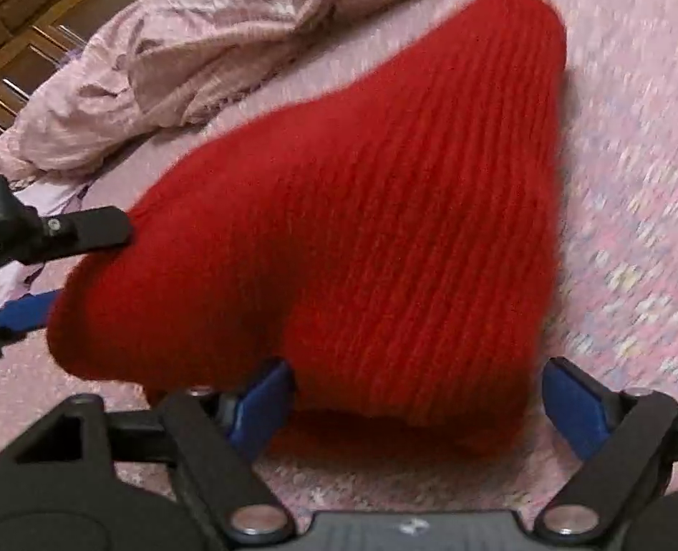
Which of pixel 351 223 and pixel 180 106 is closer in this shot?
pixel 351 223

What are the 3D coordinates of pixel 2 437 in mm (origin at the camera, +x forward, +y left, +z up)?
(441, 344, -165)

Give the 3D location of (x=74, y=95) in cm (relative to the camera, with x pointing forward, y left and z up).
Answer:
(74.2, 43.1, 27.3)

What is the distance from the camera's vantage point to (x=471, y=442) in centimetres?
15.7

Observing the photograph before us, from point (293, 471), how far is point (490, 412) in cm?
9.6

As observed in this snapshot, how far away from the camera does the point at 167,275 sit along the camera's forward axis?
184 millimetres

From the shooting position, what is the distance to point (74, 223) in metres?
0.195

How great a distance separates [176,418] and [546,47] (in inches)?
9.16

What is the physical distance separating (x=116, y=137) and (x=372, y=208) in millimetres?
731

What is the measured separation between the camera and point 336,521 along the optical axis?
59 millimetres

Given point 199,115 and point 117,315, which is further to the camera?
point 199,115

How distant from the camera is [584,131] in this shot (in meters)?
0.237

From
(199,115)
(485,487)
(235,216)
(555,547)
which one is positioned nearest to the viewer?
(555,547)

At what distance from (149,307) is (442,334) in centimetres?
10.5

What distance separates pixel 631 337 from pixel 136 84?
2.211 feet

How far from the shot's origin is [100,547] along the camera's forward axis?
0.172 feet

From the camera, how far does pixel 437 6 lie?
44.8 centimetres

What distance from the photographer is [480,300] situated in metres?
0.147

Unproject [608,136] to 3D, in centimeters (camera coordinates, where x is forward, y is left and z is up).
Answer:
(22.4, -12.8, 6.6)

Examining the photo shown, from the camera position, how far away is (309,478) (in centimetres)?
20.1

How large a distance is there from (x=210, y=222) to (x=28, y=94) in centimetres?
134.3

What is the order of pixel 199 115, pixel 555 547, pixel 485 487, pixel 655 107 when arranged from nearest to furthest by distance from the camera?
pixel 555 547, pixel 485 487, pixel 655 107, pixel 199 115

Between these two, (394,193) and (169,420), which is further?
(394,193)
